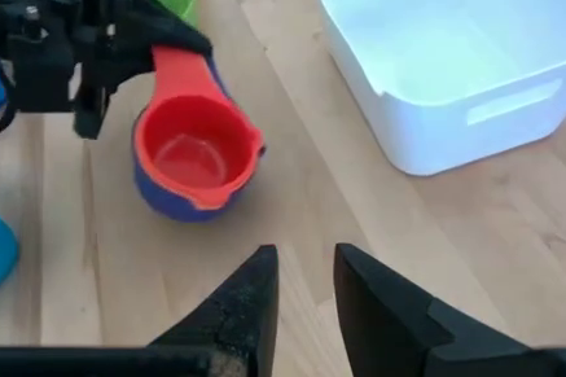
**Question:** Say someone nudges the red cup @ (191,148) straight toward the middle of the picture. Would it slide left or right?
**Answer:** Right

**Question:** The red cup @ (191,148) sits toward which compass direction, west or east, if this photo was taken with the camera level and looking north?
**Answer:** West

